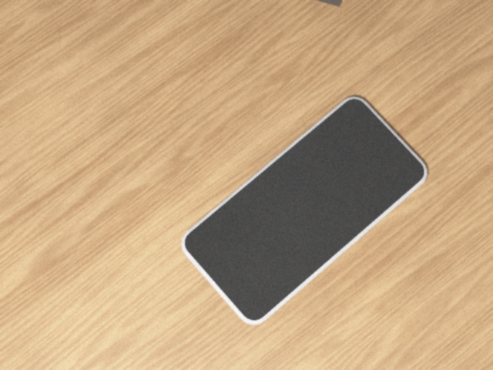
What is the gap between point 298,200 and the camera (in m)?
0.742

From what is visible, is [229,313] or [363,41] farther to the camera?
[363,41]

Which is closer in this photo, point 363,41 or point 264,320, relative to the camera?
point 264,320

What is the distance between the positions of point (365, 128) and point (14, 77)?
0.240m

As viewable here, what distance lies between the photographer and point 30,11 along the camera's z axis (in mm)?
785

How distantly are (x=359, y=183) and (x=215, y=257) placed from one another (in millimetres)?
106

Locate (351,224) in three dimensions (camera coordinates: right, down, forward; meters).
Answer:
(0.068, 0.026, 0.738)

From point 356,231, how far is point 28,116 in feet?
0.762

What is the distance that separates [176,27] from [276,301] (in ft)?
0.665

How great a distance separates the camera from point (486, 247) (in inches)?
29.28

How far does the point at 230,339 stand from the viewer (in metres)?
0.726

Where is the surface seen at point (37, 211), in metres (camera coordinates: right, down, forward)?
(-0.137, 0.017, 0.747)

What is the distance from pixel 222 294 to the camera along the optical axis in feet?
2.383

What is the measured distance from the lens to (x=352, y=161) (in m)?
0.750

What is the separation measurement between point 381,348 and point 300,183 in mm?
118

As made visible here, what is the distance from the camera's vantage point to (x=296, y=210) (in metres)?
0.740

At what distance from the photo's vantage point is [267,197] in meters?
0.742

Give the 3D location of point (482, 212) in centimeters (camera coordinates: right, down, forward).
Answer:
(15.6, 1.8, 75.0)

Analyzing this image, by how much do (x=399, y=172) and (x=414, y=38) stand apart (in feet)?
0.325

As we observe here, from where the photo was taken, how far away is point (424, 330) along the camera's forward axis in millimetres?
729
